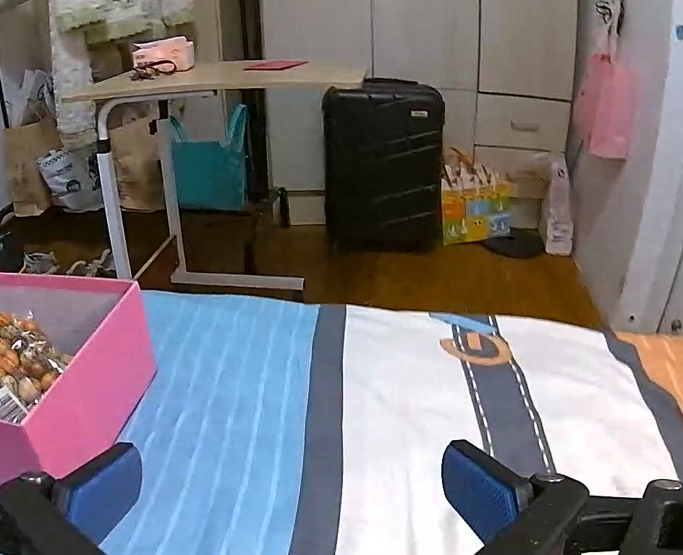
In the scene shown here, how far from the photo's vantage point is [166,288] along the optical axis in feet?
4.623

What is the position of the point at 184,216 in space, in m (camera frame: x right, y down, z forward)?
(-0.533, -0.214, 1.792)

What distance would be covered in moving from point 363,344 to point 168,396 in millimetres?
211

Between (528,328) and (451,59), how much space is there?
1.280 meters

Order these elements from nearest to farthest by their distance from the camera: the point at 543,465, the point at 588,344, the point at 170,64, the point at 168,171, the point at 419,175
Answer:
the point at 543,465 < the point at 588,344 < the point at 170,64 < the point at 168,171 < the point at 419,175

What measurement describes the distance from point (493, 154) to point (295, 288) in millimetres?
851

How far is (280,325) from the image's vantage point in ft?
1.974

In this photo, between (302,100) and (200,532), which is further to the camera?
(302,100)

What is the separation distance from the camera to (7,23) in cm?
151.6

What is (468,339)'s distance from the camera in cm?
59.6

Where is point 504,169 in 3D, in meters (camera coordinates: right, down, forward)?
(0.564, -0.376, 1.786)

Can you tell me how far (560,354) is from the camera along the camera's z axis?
55.5 cm

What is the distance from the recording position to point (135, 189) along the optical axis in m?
1.564

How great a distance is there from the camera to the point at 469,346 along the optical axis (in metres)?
0.578

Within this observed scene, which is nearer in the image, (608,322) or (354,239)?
(608,322)

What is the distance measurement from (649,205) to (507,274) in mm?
548

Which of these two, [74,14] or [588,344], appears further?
[74,14]

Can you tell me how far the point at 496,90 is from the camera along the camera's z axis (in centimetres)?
167.3

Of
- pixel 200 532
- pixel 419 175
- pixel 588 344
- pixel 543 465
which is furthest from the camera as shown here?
pixel 419 175

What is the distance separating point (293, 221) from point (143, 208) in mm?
543

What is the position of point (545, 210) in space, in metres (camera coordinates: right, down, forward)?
(0.703, -0.237, 1.760)

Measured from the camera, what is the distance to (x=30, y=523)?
0.066 metres
